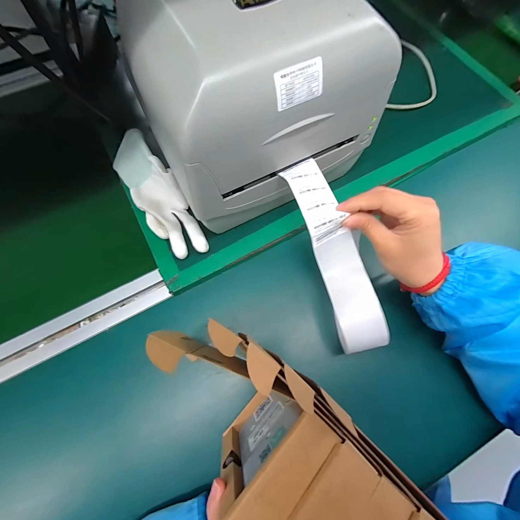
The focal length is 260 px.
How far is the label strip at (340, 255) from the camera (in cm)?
25.8
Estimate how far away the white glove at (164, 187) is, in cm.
31.7
